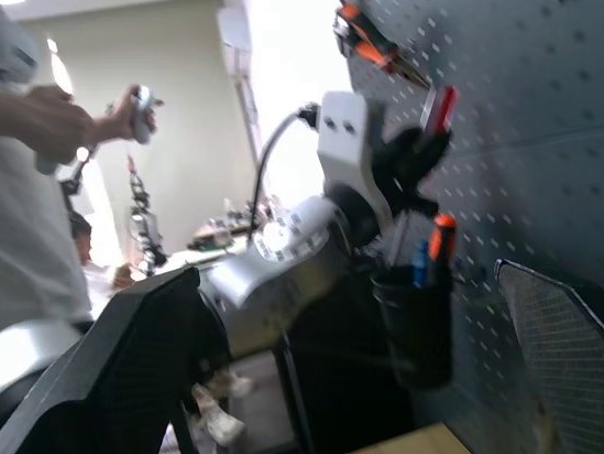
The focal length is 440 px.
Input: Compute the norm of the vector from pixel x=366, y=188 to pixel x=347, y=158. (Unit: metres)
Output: ~0.026 metres.
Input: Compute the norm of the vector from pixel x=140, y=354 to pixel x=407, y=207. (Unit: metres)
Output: ~0.303 metres.
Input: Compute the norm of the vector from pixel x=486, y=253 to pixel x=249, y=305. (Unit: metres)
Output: ~0.253 metres.
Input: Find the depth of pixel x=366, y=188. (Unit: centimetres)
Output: ~30.2 centimetres.
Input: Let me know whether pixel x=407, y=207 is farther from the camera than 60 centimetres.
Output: Nope.
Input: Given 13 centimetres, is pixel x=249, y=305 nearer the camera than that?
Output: Nope.
